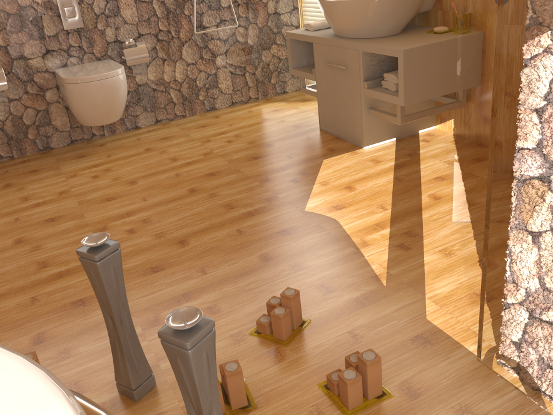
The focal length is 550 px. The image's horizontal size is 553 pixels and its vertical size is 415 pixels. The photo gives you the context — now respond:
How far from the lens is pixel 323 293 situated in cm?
186

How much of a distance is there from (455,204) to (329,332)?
787 mm

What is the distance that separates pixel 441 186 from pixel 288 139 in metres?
1.13

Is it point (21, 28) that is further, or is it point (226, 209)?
point (21, 28)

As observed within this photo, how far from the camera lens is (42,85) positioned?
352 cm

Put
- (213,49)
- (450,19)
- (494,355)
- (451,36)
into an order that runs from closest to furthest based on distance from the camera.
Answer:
(494,355)
(451,36)
(450,19)
(213,49)

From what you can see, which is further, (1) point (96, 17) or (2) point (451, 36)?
(1) point (96, 17)

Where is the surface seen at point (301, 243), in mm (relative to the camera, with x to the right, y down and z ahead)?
(97, 143, 2186)

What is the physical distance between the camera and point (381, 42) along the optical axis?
2770mm

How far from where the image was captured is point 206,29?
3.89m

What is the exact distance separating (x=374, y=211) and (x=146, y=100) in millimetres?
2143

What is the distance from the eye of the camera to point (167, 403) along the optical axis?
4.86 feet

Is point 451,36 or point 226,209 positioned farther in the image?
point 451,36

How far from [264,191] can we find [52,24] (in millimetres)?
1863

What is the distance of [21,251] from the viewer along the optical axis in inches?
94.1

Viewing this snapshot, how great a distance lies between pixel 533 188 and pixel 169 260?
1.42 metres

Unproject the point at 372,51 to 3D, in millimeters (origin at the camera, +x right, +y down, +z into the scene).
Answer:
(476, -776, 2756)

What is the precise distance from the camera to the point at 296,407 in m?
1.42

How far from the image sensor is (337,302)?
1810mm

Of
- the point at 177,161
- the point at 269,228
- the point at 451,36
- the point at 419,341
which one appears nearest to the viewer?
the point at 419,341

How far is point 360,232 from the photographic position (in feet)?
7.27

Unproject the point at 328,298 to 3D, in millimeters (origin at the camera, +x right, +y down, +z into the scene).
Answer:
(172, 301, 1833)

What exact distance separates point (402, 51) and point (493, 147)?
1.45 meters
